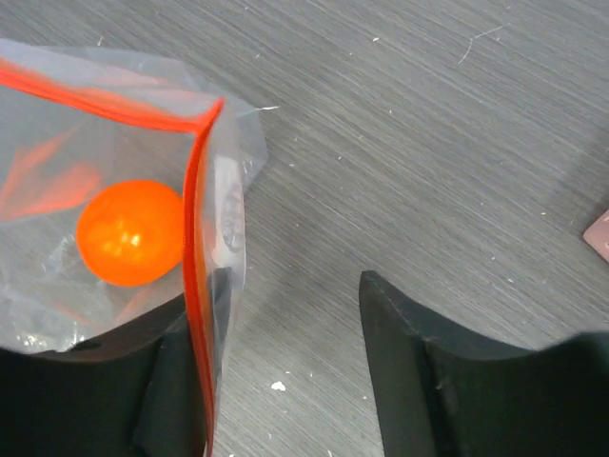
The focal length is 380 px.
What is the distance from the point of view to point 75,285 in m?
0.32

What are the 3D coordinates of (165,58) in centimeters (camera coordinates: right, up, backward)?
(-13.1, 17.0, -36.2)

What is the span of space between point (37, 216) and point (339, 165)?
278 millimetres

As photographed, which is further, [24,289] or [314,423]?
[24,289]

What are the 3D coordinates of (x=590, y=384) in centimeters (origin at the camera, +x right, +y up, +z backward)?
(2.8, -1.5, -3.6)

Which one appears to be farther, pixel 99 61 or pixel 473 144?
pixel 99 61

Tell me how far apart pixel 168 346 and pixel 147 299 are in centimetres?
26.0

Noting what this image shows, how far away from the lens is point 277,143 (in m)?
0.34

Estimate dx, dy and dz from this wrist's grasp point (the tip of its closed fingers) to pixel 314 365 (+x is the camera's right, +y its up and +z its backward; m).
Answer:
(0.014, -0.088, -0.149)

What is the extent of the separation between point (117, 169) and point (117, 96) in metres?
0.07

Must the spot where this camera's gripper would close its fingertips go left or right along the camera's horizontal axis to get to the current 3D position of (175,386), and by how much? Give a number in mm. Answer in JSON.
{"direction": "left", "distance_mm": 26}

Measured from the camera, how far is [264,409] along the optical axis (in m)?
0.29

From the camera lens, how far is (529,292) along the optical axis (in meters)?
0.30

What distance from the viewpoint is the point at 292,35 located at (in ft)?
1.18

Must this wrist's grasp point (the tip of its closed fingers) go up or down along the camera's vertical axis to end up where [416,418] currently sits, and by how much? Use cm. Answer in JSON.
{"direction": "down", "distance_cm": 2.2}

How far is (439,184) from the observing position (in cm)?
32.1

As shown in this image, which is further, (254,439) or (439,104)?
(439,104)

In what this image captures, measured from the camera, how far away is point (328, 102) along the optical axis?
1.123 ft

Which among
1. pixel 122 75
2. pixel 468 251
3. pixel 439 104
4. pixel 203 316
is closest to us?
pixel 203 316

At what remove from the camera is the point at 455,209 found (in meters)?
0.32

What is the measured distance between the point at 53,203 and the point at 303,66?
0.26 m

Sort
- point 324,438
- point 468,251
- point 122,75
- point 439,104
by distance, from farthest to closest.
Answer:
point 122,75 > point 439,104 > point 468,251 > point 324,438

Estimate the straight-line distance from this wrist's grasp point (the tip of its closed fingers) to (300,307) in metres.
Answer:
0.16

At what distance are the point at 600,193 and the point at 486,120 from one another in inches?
4.37

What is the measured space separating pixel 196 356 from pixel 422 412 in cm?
5.8

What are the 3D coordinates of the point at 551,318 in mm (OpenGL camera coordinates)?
(200, -68, -293)

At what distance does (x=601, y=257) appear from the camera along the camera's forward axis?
300mm
